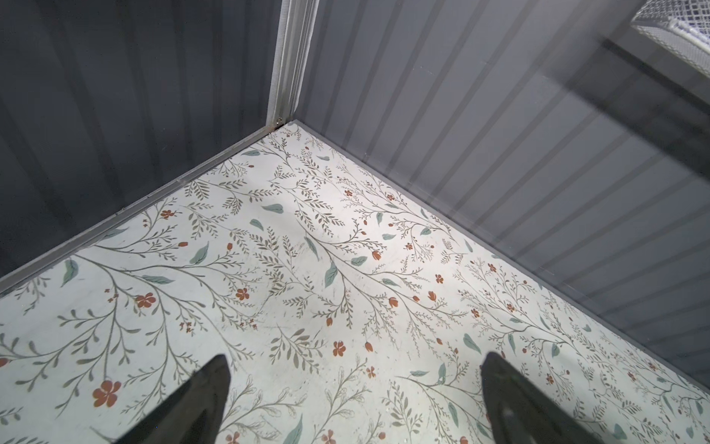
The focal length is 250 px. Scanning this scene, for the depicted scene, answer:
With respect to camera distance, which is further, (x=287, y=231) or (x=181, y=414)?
(x=287, y=231)

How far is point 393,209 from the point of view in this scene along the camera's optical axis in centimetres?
49.6

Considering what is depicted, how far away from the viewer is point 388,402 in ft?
0.946

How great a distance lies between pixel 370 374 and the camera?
29.9 cm

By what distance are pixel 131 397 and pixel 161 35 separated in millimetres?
342

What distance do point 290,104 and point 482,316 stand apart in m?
0.546

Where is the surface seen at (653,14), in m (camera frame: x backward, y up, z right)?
(-0.309, 0.236, 0.365)

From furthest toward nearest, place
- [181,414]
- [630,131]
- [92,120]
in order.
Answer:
[630,131] > [92,120] > [181,414]

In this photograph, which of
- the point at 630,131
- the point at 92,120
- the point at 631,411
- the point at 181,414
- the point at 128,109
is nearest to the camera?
the point at 181,414

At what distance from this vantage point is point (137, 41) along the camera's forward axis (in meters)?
0.266

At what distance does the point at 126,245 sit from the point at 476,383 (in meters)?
0.459

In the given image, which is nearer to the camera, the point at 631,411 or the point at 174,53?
the point at 174,53

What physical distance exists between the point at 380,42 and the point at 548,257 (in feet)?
1.726

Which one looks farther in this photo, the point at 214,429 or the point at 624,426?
the point at 624,426

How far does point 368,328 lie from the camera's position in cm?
33.1

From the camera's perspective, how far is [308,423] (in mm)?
250

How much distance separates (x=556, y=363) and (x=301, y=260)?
0.442 m

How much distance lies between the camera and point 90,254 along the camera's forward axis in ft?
0.870

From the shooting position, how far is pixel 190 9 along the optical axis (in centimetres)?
29.8

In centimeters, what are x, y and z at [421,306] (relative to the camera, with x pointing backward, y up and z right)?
(-38.4, -11.8, 10.0)

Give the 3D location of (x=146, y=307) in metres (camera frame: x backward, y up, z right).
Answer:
(-0.256, -0.080, -0.210)

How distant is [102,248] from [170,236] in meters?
0.060

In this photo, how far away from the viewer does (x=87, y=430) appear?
0.197 metres
